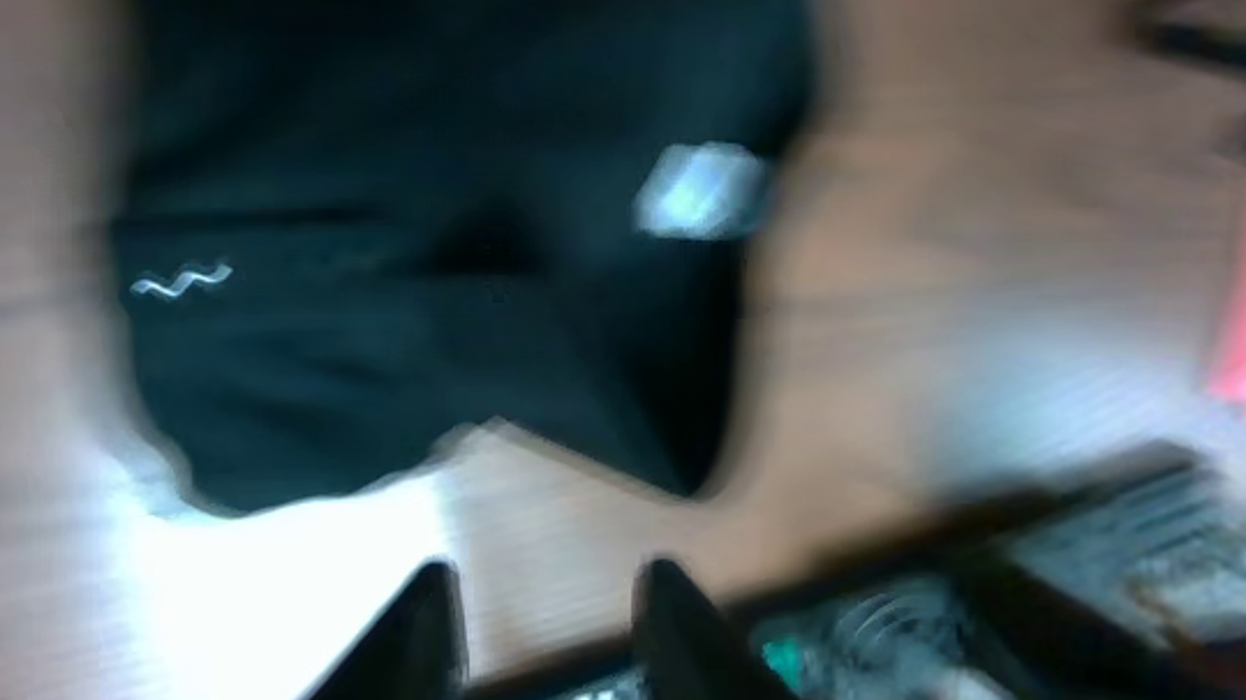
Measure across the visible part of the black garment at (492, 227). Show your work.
Real span ≈ 24.0 cm
Opposite edges: (123, 201), (745, 245)
Span in pixels = √((745 − 123)² + (245 − 201)²) = 624 px
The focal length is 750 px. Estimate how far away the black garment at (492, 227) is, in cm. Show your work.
Depth = focal length × real span ÷ span in pixels = 750 × 24.0 ÷ 624 = 28.8 cm
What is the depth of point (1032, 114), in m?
0.37
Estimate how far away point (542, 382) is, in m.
0.31
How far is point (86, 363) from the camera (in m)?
0.25
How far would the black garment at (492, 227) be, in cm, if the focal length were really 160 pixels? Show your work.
Depth = focal length × real span ÷ span in pixels = 160 × 24.0 ÷ 624 = 6.2 cm
